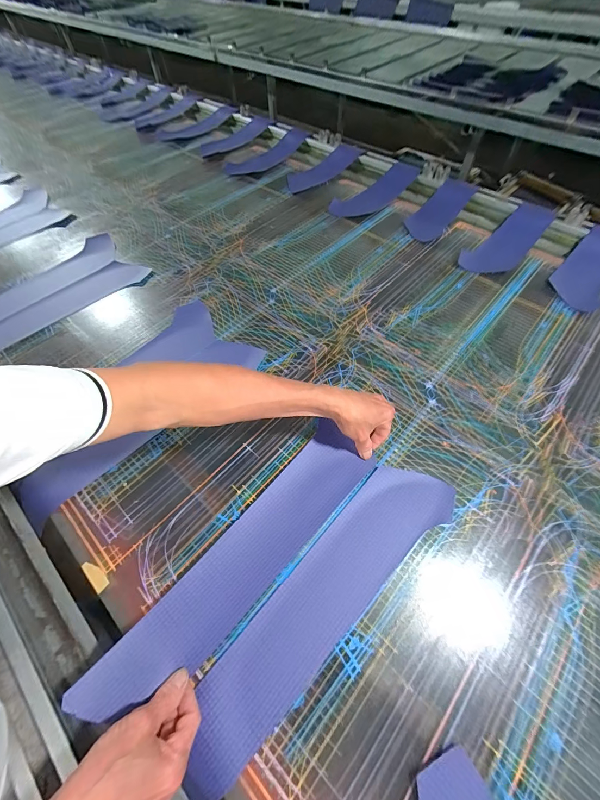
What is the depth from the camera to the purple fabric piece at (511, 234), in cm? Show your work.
Opposite edges: (469, 272), (549, 209)
True span across the line of sight ≈ 24.3 cm
Span in the image = sqrt((549 - 469)^2 + (272 - 209)^2) = 102 px
Focal length ≈ 310 px
Depth = focal length * true span / span in the image = 310 * 24.3 / 102 = 73.9 cm
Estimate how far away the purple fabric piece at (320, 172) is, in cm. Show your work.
Opposite edges: (289, 190), (359, 149)
True span across the line of sight ≈ 25.4 cm
Span in the image = sqrt((359 - 289)^2 + (190 - 149)^2) = 81 px
Depth = focal length * true span / span in the image = 310 * 25.4 / 81 = 97.2 cm
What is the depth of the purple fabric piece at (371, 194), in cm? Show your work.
Opposite edges: (337, 216), (418, 167)
True span across the line of sight ≈ 27.7 cm
Span in the image = sqrt((418 - 337)^2 + (216 - 167)^2) = 95 px
Depth = focal length * true span / span in the image = 310 * 27.7 / 95 = 90.4 cm
